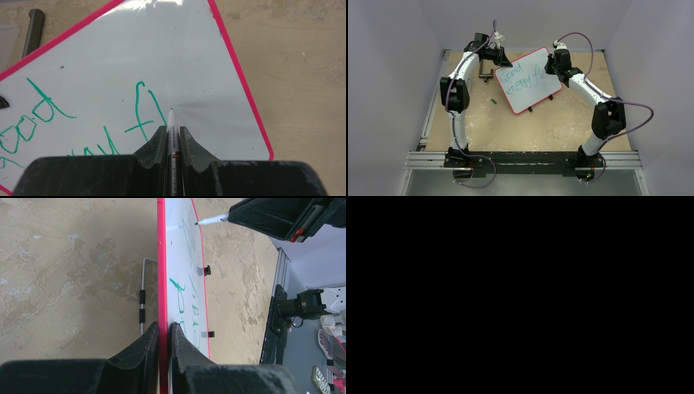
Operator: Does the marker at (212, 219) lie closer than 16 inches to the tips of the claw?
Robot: Yes
